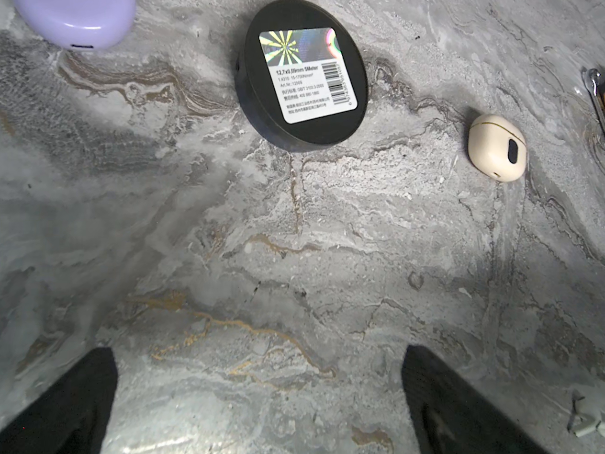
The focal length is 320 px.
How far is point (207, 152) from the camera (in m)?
0.17
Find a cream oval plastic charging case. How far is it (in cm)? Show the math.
Location: (498, 154)
Edges: (468, 147), (525, 147)
Apparent span = 525 - 468 = 57 px
Real span ≈ 4.8 cm
Distance from the camera = focal length · real span / apparent span = 320 · 4.8 / 57 = 26.9 cm
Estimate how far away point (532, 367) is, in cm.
25.8
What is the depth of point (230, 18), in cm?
19.2
